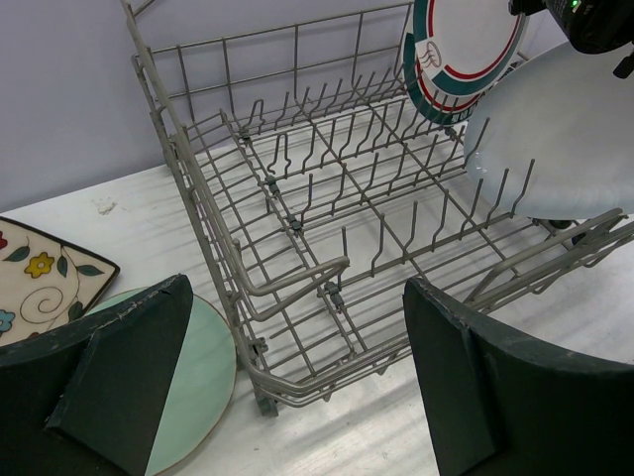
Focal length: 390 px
| the point at (599, 37) distance to camera | 10.5 inches. |
| depth of the point at (527, 431) | 2.6 inches. |
| range to the point at (319, 234) | 20.8 inches. |
| the point at (365, 22) depth estimate | 23.5 inches. |
| the point at (247, 416) camera depth | 15.6 inches. |
